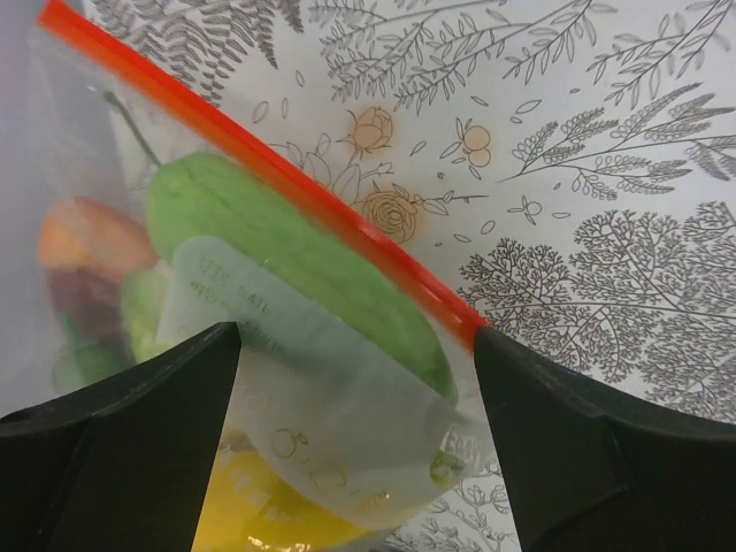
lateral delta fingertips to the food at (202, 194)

4.7 centimetres left

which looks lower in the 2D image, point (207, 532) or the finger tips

point (207, 532)

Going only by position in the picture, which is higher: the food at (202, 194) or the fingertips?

the food at (202, 194)

